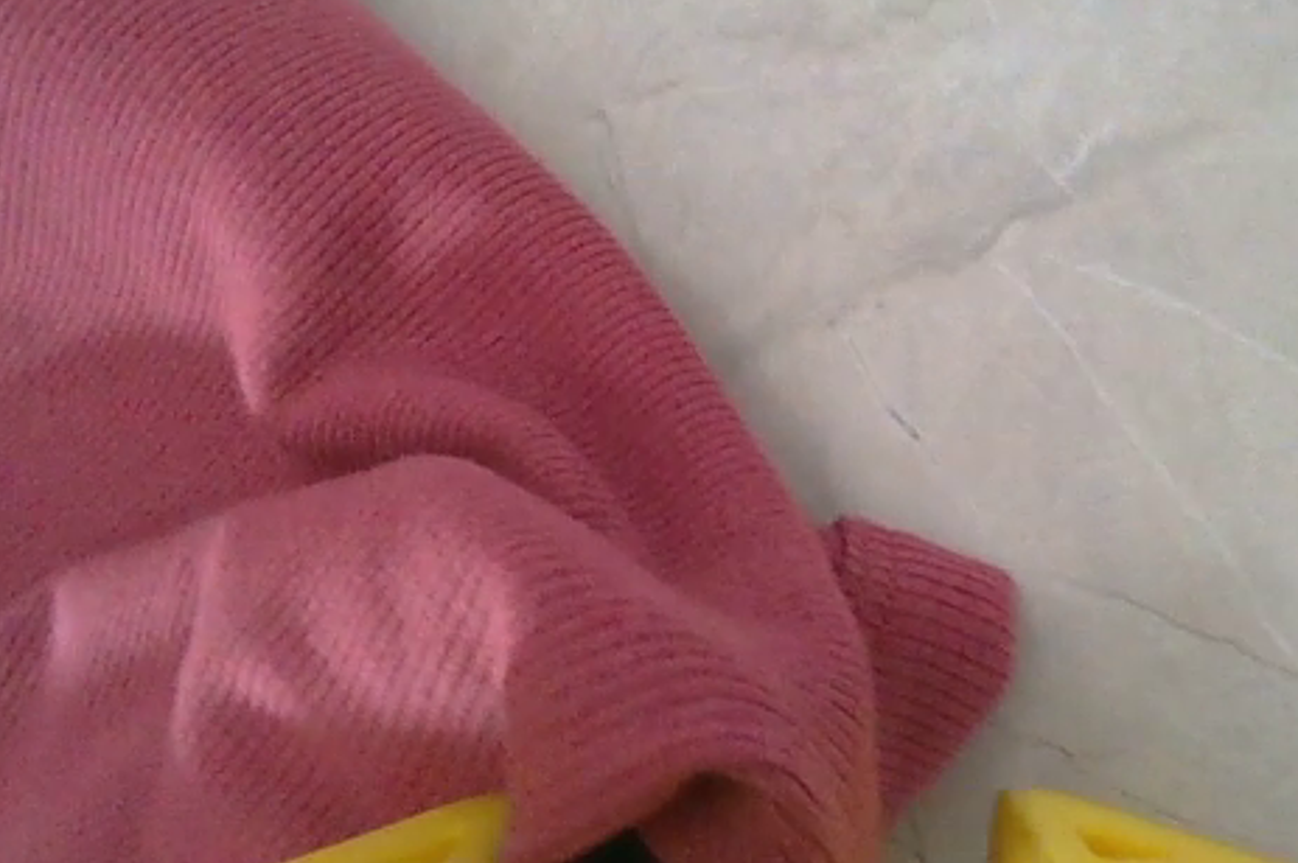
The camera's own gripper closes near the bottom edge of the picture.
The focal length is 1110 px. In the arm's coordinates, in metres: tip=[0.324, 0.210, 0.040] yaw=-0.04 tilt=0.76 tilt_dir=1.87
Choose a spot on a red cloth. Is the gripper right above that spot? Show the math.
Red cloth: at (682, 687)
Where the gripper would land: (767, 850)
Error right in the picture ~ -0.002 m
Error up in the picture ~ 0.013 m
Picture right, in the arm's axes = (cos(yaw), sin(yaw)) = (cos(-0.04), sin(-0.04)) = (0.999, -0.040)
Picture up, in the arm's axes = (-sin(yaw), cos(yaw)) = (0.040, 0.999)
Move = error right * picture right + error up * picture up = -0.002 * (0.999, -0.040) + 0.013 * (0.040, 0.999) = (-0.001, 0.013) m
New position = tip + move = (0.324, 0.210) + (-0.001, 0.013) = (0.323, 0.223) m
Length of the move = sqrt((-0.001)**2 + 0.013**2) = 0.013 m
Lined up (within 0.02 m)? 0.013 < 0.02, so yes
